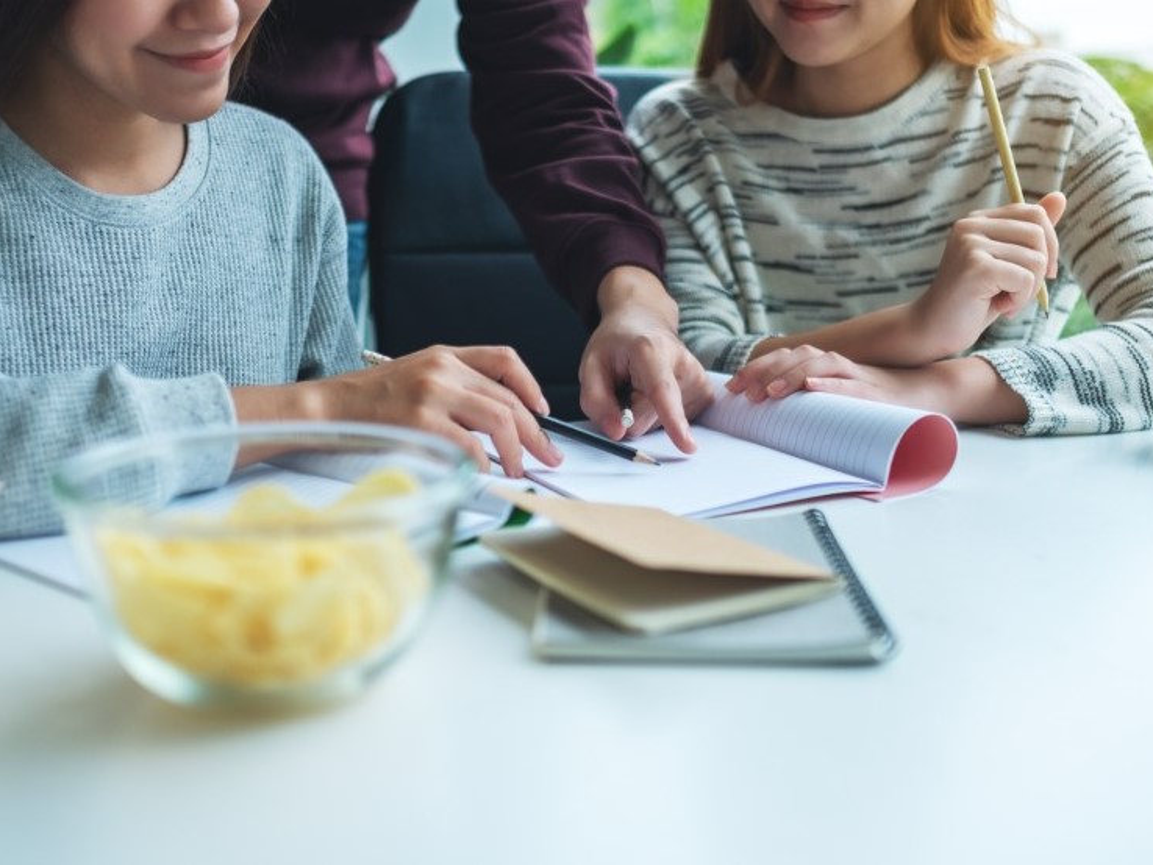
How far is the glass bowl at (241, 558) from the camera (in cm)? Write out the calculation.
Edges: (52, 484), (476, 484)
Actual size: about 15.3 cm
Size in pixels = 476 - 52 = 424 px
Focal length: about 1270 px
Distance = focal length * actual size / size in pixels = 1270 * 15.3 / 424 = 45.8 cm
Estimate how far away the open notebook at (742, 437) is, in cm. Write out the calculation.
Edges: (525, 462), (955, 462)
Actual size: about 29.9 cm
Size in pixels = 955 - 525 = 430 px
Distance = focal length * actual size / size in pixels = 1270 * 29.9 / 430 = 88.3 cm
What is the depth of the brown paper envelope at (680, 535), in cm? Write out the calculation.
Edges: (487, 487), (793, 578)
Actual size: about 15.5 cm
Size in pixels = sqrt((793 - 487)^2 + (578 - 487)^2) = 319 px
Distance = focal length * actual size / size in pixels = 1270 * 15.5 / 319 = 61.7 cm
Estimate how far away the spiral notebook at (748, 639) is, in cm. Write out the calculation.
Edges: (530, 628), (891, 628)
Actual size: about 16.0 cm
Size in pixels = 891 - 530 = 361 px
Distance = focal length * actual size / size in pixels = 1270 * 16.0 / 361 = 56.3 cm
